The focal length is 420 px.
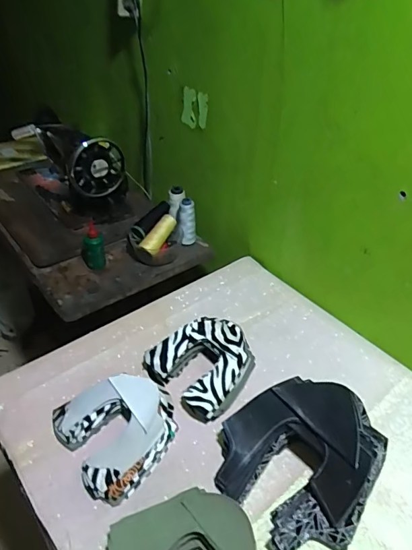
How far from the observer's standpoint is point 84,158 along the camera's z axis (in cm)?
90.8

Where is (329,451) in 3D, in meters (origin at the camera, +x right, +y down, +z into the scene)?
(0.159, 0.228, 0.547)

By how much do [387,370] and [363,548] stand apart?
0.999 feet

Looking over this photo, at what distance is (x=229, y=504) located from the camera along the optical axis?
0.52 meters

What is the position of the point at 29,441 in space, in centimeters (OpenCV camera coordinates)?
(-26.1, 24.5, 62.8)

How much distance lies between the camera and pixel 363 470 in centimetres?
52.4

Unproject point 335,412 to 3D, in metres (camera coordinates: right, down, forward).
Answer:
(0.174, 0.184, 0.570)

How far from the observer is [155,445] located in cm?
59.8

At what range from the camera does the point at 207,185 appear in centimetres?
111.1

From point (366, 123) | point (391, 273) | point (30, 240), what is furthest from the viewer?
point (30, 240)

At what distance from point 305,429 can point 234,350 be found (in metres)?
0.17

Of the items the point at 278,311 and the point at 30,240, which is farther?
the point at 30,240

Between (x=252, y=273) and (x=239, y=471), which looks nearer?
(x=239, y=471)

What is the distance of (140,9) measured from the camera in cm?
77.5

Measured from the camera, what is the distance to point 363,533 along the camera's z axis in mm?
544

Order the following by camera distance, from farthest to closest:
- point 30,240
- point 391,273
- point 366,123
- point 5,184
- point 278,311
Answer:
1. point 5,184
2. point 30,240
3. point 278,311
4. point 391,273
5. point 366,123

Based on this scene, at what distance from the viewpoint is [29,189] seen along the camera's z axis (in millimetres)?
1134

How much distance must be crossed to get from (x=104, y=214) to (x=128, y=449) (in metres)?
0.68

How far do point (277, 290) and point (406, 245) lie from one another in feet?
0.97

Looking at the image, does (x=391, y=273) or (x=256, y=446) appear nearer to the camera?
(x=256, y=446)

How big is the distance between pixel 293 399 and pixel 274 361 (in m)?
0.17

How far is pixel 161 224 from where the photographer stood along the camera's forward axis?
95.6cm

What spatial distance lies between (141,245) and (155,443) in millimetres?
460
